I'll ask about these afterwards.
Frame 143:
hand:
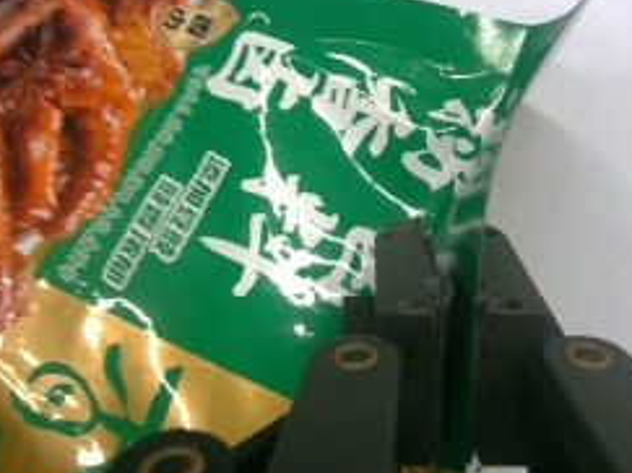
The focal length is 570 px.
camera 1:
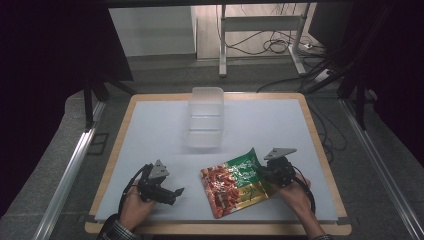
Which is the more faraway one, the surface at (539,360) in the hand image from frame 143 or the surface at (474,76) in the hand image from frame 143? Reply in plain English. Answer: It's the surface at (474,76) in the hand image from frame 143.
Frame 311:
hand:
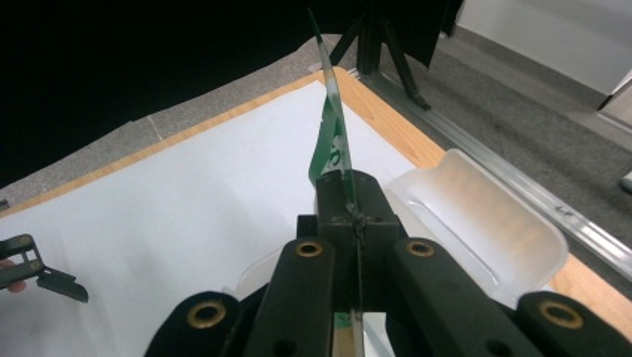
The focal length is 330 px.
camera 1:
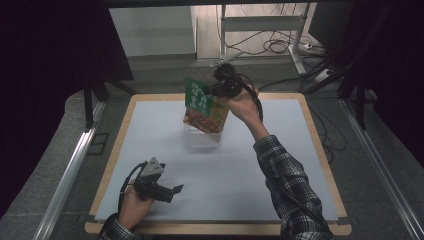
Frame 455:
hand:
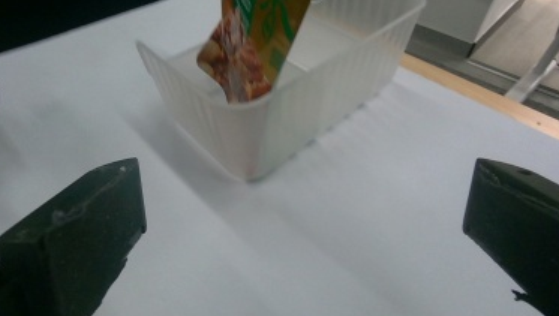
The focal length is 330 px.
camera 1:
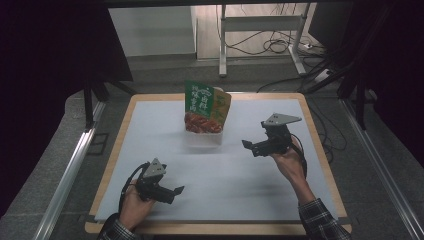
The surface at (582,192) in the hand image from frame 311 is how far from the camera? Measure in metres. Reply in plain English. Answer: About 1.147 m.
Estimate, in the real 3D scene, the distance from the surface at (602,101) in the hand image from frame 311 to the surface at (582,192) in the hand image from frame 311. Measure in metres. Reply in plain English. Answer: That's roughly 0.490 m.
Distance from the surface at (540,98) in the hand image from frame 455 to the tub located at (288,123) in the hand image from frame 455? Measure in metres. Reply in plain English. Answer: Approximately 1.611 m.
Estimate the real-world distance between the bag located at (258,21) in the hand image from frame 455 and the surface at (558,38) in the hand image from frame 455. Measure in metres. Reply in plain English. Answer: It's about 1.655 m.
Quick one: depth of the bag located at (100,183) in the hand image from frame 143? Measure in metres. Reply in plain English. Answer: Its depth is about 0.141 m.
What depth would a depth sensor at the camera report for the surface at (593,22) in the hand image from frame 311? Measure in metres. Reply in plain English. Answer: Around 1.243 m.
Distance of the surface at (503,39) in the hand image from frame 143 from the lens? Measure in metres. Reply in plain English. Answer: It's roughly 0.137 m from the lens.
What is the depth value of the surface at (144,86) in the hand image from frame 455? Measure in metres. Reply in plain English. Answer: It's about 0.355 m away.
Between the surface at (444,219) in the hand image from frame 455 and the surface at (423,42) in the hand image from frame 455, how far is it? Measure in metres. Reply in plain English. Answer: Looks like 1.703 m.
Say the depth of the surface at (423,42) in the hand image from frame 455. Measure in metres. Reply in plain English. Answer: 1.691 m, roughly.
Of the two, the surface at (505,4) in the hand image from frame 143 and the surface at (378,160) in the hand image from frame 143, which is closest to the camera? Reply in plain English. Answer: I'd say the surface at (378,160) in the hand image from frame 143.
